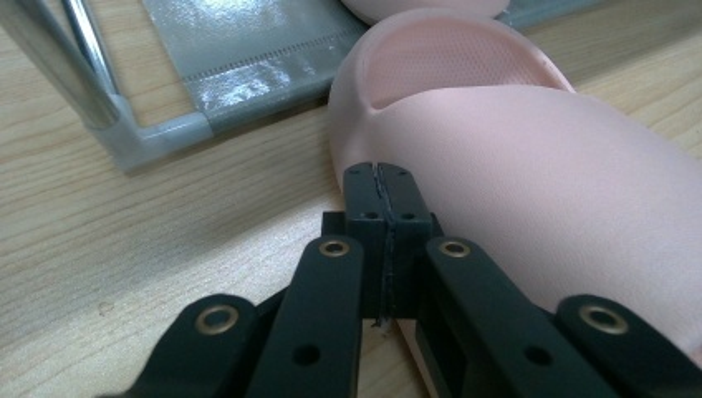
Q: Say whether the point at (444, 365) sits closer to the lens than the point at (148, 327) does. Format: JSON
A: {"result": true}
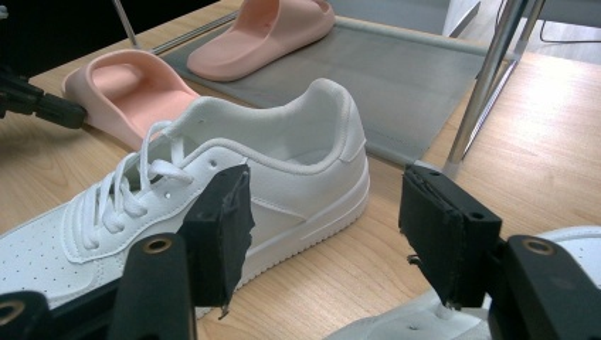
Q: Say whether the point at (519, 191) sits closer to the lens than the point at (357, 116) does. Format: JSON
A: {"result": false}
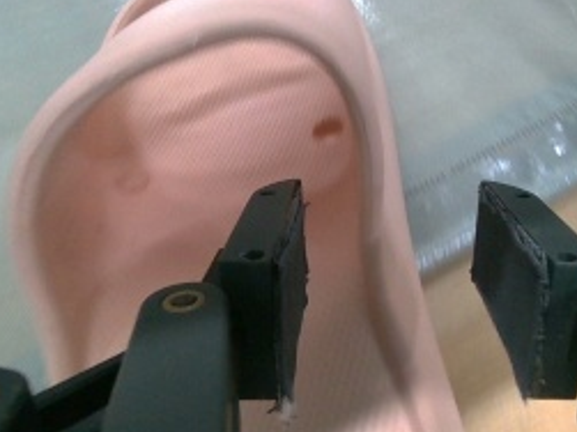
Q: Say whether the point at (279, 226) sits closer to the lens than the point at (196, 345) does. Format: JSON
A: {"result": false}
